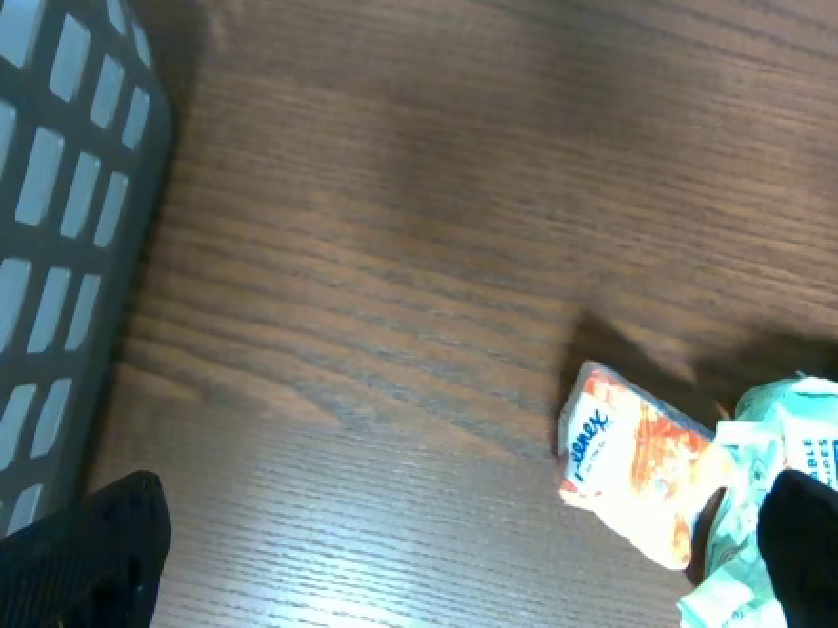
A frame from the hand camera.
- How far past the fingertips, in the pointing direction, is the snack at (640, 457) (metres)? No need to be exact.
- 0.10 metres
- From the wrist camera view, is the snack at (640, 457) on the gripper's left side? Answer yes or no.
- no
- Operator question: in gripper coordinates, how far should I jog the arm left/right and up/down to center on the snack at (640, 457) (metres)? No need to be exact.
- right 0.06 metres and down 0.08 metres
